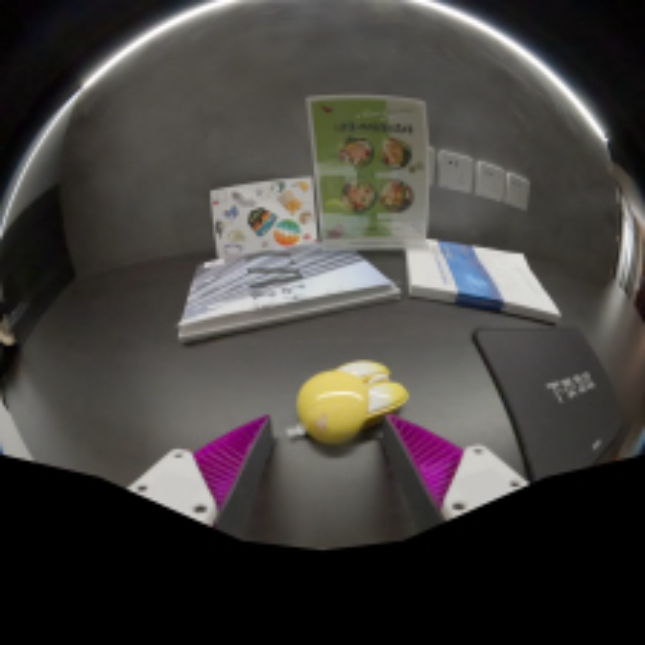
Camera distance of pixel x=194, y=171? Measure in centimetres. 43.2 centimetres
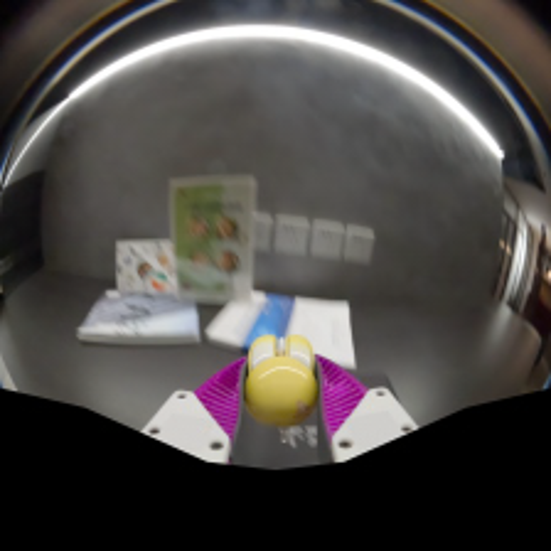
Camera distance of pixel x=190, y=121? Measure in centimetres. 45.8 centimetres
